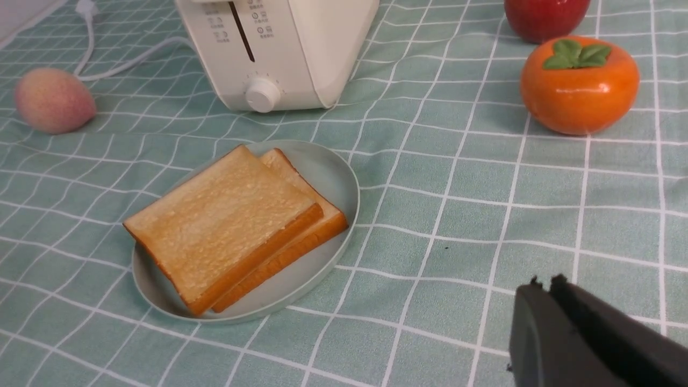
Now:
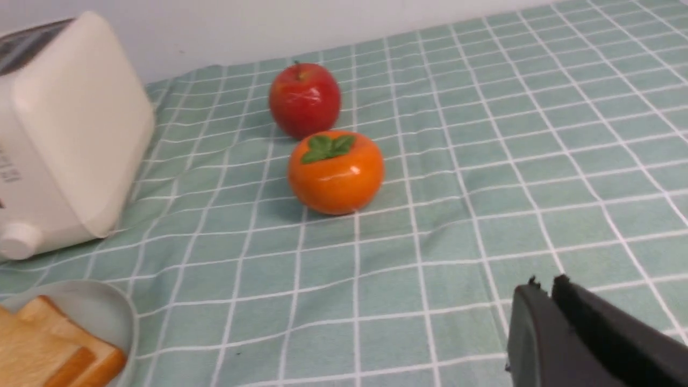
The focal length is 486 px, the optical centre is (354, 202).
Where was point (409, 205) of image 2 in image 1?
[657, 142]
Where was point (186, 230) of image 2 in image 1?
[403, 118]
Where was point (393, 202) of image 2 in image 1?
[635, 134]
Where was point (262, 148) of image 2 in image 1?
[484, 45]
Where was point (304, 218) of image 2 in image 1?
[526, 130]
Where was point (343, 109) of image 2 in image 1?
[587, 15]
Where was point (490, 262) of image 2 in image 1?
out of view
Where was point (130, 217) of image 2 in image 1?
[350, 94]
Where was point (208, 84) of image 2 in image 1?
out of view
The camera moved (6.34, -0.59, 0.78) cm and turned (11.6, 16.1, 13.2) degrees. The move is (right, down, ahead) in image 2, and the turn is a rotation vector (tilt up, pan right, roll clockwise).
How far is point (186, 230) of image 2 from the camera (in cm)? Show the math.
Same point in image 1: (403, 118)
Lens distortion: small
Without the rotation = (403, 118) rotated by (-11.6, -16.1, -13.2) degrees = (257, 223)
Disparity in x = 257 - 186 = 71 px
Pixels from centre = 257 - 354 = -97 px
Depth = (focal length * move right - pixels from centre * move ahead) / disparity = (486 * 6.34 - (-97) * 0.78) / 71 = (3081.24 - (-75.66)) / 71 = 3156.9 / 71 = 44.5 cm
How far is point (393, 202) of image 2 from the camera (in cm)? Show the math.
Same point in image 1: (635, 134)
Lens distortion: small
Without the rotation = (635, 134) rotated by (-11.6, -16.1, -13.2) degrees = (463, 194)
Disparity in x = 463 - 393 = 70 px
Pixels from centre = 463 - 354 = 109 px
Depth = (focal length * move right - pixels from centre * move ahead) / disparity = (486 * 6.34 - 109 * 0.78) / 70 = (3081.24 - 85.02) / 70 = 2996.22 / 70 = 42.8 cm
